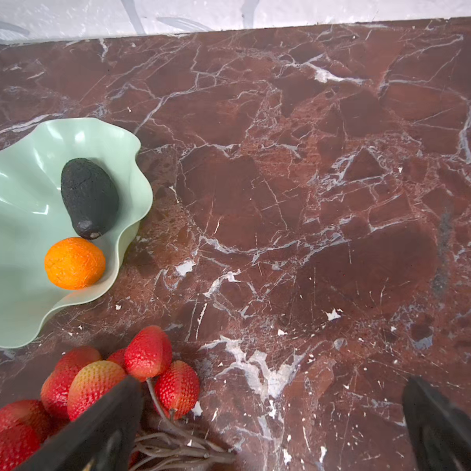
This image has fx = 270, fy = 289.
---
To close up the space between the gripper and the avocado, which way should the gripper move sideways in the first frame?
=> Left
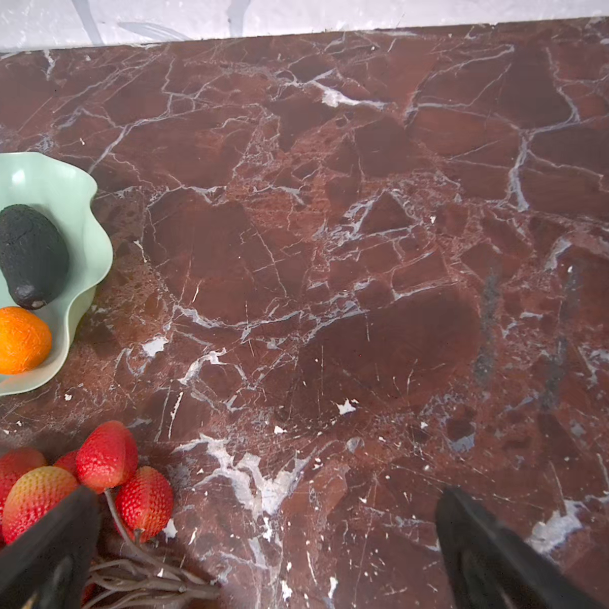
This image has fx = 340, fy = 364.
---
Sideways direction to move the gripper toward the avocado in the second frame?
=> Left
